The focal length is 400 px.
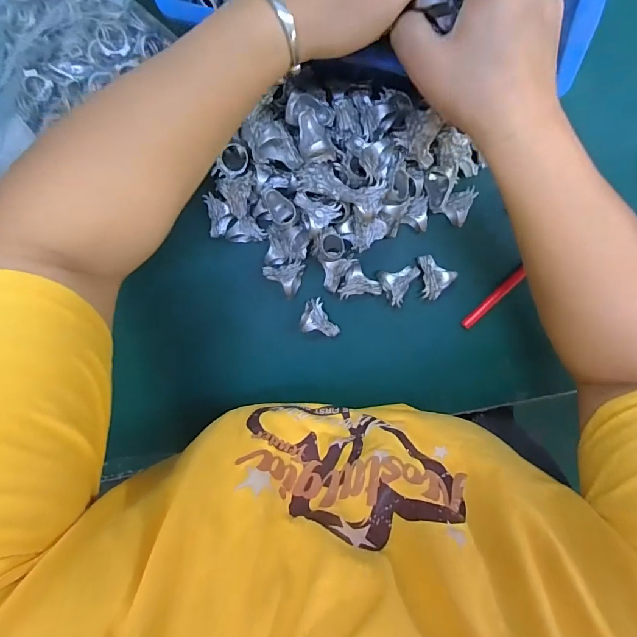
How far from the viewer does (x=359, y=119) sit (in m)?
0.32

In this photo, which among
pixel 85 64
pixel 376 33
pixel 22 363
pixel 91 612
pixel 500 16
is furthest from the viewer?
pixel 85 64

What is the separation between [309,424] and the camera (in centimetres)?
28.9

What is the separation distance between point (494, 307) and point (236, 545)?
0.29m

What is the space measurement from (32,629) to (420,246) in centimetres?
34.9

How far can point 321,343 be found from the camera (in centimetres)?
39.5

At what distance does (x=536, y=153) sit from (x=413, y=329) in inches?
7.56

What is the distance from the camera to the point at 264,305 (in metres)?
0.39

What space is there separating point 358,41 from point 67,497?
275 mm

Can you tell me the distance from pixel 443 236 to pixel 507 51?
171 millimetres

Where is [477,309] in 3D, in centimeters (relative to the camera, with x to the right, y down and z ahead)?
(14.7, -0.9, 36.8)

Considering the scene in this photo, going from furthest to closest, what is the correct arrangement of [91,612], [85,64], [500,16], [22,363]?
1. [85,64]
2. [500,16]
3. [22,363]
4. [91,612]

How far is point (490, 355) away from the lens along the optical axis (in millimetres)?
379

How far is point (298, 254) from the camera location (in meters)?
0.35

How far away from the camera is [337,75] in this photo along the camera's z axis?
325 mm

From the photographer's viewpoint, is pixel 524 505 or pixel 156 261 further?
pixel 156 261

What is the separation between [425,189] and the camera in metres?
0.35

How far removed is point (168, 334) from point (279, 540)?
23.9 centimetres

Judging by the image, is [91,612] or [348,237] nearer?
[91,612]

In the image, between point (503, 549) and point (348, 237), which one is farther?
point (348, 237)

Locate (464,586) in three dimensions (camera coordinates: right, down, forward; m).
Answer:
(0.064, 0.118, 0.176)

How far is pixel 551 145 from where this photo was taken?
0.22m

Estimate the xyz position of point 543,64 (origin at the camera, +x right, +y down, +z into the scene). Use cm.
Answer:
(12.4, -14.0, 22.0)
